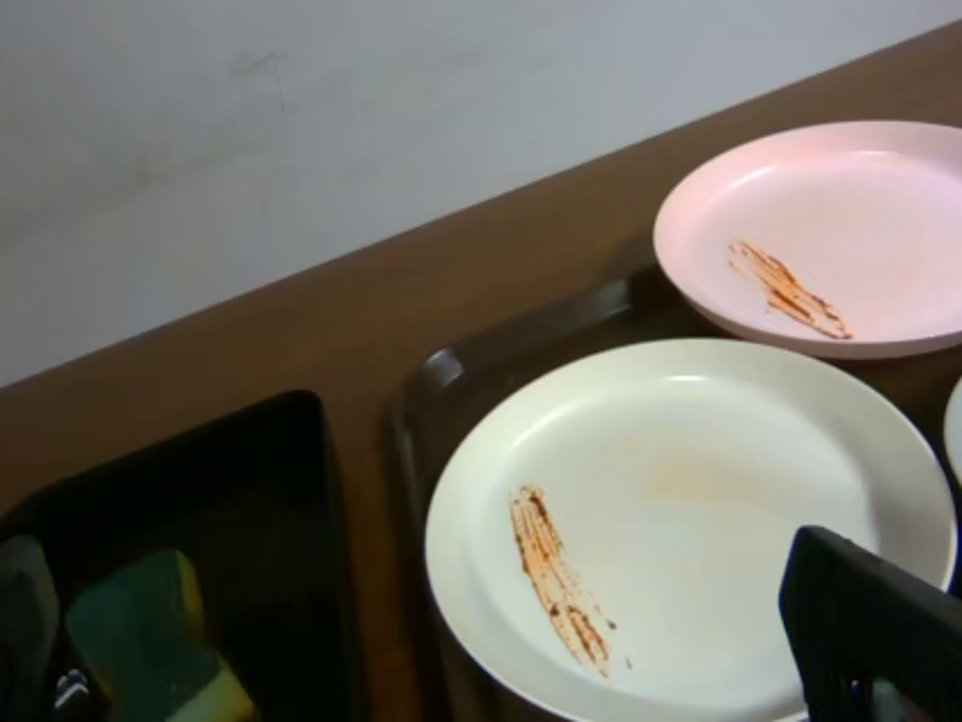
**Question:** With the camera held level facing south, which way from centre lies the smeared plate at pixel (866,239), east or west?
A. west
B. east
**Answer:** A.

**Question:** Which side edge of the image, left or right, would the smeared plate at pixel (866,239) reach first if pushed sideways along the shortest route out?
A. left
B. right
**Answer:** B.

